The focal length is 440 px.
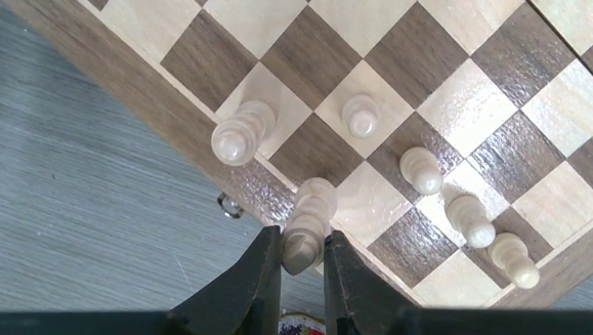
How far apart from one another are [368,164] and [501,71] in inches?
2.59

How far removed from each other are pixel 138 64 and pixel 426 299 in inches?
6.68

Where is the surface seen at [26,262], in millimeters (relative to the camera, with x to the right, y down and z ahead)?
(-154, 54, 254)

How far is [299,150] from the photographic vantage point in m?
0.195

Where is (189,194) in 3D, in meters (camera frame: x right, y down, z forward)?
(-0.055, 0.014, 0.233)

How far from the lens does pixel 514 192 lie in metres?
0.191

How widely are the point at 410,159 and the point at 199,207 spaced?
4.47 inches

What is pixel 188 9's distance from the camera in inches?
7.20

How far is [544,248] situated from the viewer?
19.7 cm

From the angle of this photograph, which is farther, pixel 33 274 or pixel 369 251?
pixel 33 274

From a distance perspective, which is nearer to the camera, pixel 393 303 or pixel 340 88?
pixel 393 303

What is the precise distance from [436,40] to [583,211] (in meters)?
0.100

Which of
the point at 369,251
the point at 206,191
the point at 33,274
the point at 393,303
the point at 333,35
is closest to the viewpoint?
the point at 393,303

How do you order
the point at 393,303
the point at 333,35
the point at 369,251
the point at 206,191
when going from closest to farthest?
1. the point at 393,303
2. the point at 333,35
3. the point at 369,251
4. the point at 206,191

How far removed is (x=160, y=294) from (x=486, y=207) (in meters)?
0.181

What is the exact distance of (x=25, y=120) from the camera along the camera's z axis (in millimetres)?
230

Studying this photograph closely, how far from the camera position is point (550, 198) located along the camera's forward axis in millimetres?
190

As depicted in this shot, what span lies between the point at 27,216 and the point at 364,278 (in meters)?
0.221

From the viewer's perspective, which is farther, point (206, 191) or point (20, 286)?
point (20, 286)

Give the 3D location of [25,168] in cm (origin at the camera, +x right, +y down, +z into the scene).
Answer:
(-14.3, 0.1, 23.7)

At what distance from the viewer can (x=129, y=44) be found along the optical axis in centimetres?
18.9

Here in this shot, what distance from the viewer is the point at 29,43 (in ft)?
0.716

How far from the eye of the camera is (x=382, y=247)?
8.05 inches
